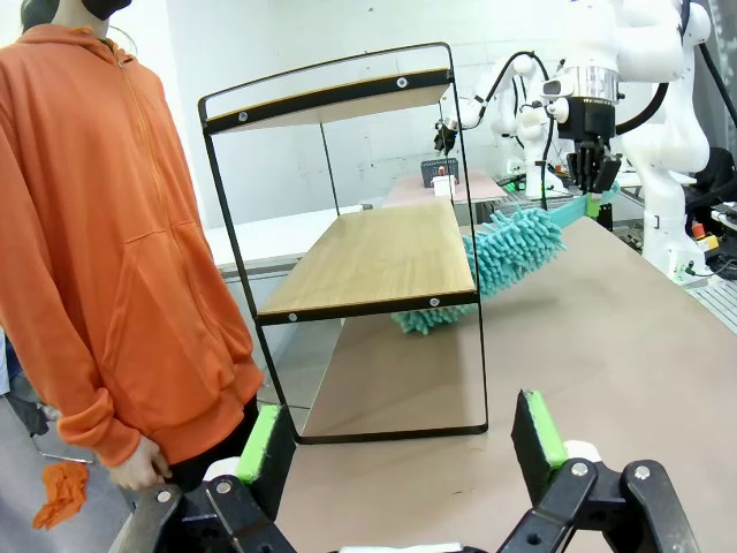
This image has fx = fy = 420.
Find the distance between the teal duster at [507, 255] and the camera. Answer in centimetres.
58.1
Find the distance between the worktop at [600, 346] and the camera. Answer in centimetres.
49.2
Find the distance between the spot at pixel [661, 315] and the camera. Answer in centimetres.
52.4
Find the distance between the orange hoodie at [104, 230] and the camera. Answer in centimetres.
46.6
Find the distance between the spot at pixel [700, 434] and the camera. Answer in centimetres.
30.5
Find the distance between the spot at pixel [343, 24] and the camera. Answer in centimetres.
312.4
